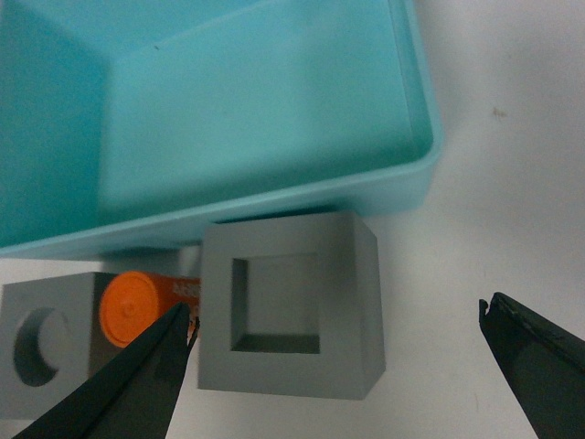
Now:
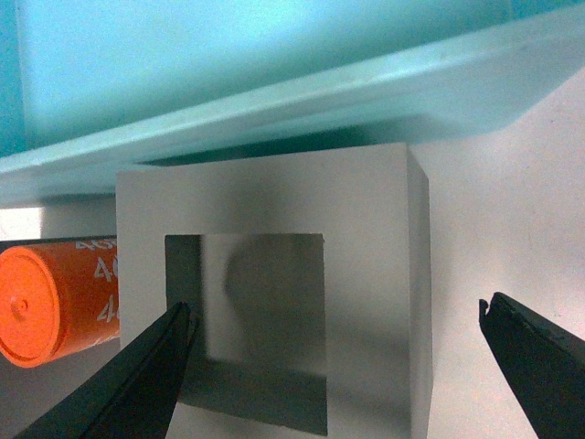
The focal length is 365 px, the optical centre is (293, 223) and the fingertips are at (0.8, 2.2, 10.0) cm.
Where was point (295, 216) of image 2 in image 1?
[301, 245]
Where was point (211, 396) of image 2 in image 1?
[252, 348]
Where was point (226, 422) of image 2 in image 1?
[263, 360]
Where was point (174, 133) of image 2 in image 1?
[247, 205]
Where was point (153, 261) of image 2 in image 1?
[224, 273]
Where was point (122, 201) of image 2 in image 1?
[208, 241]
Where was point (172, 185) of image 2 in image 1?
[237, 232]
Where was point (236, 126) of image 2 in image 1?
[277, 202]
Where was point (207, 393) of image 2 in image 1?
[250, 347]
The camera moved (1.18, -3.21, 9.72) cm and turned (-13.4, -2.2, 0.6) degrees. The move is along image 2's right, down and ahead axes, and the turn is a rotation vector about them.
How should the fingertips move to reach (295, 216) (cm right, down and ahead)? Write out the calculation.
Same point in image 1: (301, 245)
Lens distortion: small
Corrected for the turn = (301, 245) rotated by (13.4, 2.2, -0.6) degrees = (315, 159)
Parallax in y = 159 - 216 = -57 px
Pixels from centre = 159 - 223 = -64 px
Depth = (focal length · move down - pixels from centre · move ahead) / parallax = (365 · (-3.21) - (-64) · 9.72) / (-57) = (-1171.65 - (-622.08)) / (-57) = -549.57 / (-57) = 9.6 cm
Right of the camera = (x - centre x) · depth / focal length = (295 - 293) · 9.6 / 365 = 0.1 cm
Down from the camera = (y - centre y) · depth / focal length = (216 - 223) · 9.6 / 365 = -0.2 cm
From the fingertips = (right, down, depth) - fingertips = (0.1, -0.2, 9.6) - (0.8, 2.2, 10.0) = (-0.7, -2.4, -0.4) cm
Between the fingers? no
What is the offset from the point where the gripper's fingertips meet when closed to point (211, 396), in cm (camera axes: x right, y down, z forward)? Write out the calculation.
Same point in image 1: (252, 348)
Lens distortion: small
Corrected for the turn = (252, 348) rotated by (13.4, 2.2, -0.6) degrees = (269, 258)
Parallax in y = 258 - 396 = -138 px
Pixels from centre = 258 - 223 = 35 px
Depth = (focal length · move down - pixels from centre · move ahead) / parallax = (365 · (-3.21) - 35 · 9.72) / (-138) = (-1171.65 - 340.2) / (-138) = -1511.85 / (-138) = 11.0 cm
Right of the camera = (x - centre x) · depth / focal length = (211 - 293) · 11.0 / 365 = -2.5 cm
Down from the camera = (y - centre y) · depth / focal length = (396 - 223) · 11.0 / 365 = 5.2 cm
From the fingertips = (right, down, depth) - fingertips = (-2.5, 5.2, 11.0) - (0.8, 2.2, 10.0) = (-3.3, 3.0, 1.0) cm
Between the fingers? no
